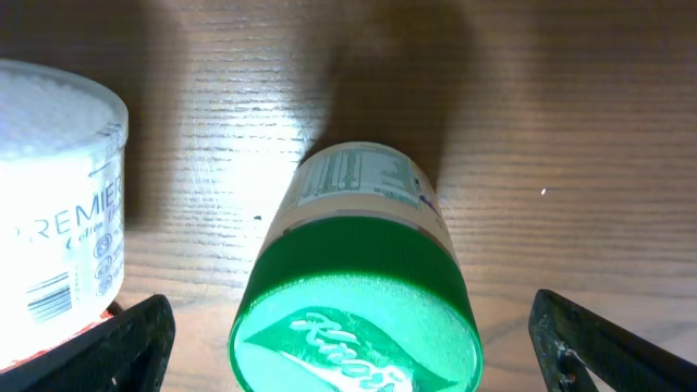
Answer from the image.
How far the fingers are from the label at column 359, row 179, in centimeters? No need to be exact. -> Right now, the label at column 359, row 179 is 5 centimeters from the gripper tips.
